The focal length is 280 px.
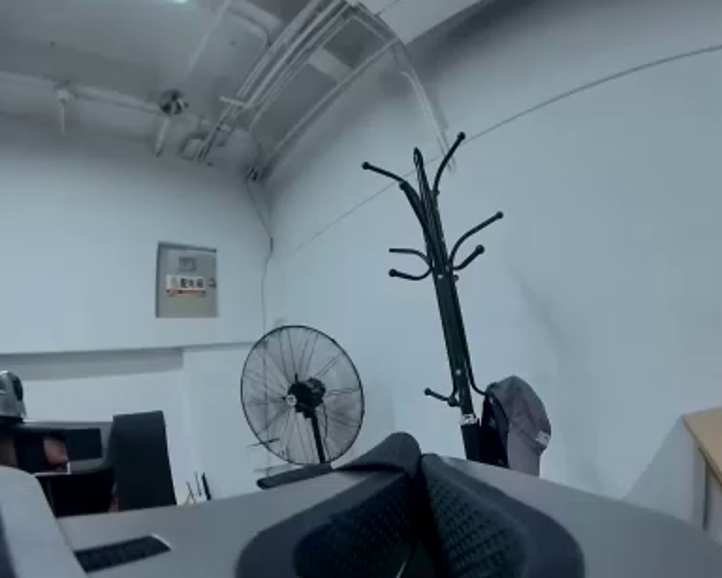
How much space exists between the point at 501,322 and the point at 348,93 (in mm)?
2048

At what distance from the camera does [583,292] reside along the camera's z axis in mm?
906

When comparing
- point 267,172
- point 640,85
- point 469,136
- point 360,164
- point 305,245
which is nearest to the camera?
point 640,85

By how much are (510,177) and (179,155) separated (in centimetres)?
266.2

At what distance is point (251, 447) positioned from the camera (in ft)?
6.811

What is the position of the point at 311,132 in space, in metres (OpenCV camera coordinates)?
(-0.457, -1.336, 2.344)

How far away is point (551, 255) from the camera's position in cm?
100.9

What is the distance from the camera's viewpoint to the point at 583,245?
36.15 inches

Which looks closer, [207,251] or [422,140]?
[422,140]

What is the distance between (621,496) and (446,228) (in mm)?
1473

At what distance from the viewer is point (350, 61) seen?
1.894m

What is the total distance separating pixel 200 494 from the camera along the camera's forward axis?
1723mm

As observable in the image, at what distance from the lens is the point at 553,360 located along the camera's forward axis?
37.97 inches

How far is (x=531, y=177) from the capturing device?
1089 mm

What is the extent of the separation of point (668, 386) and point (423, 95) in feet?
6.328

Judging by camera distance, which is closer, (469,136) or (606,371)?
(606,371)

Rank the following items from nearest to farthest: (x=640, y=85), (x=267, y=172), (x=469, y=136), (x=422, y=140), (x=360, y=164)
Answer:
(x=640, y=85) → (x=469, y=136) → (x=422, y=140) → (x=360, y=164) → (x=267, y=172)

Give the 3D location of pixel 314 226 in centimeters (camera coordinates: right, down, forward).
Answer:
(-35.5, -47.2, 218.8)

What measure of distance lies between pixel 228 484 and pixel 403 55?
3.337 m

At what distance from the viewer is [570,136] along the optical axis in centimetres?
96.3

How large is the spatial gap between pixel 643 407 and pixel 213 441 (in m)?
2.613

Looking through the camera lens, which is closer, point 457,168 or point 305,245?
point 457,168

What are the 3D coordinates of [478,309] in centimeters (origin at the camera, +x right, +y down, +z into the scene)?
(53.6, 9.1, 122.7)
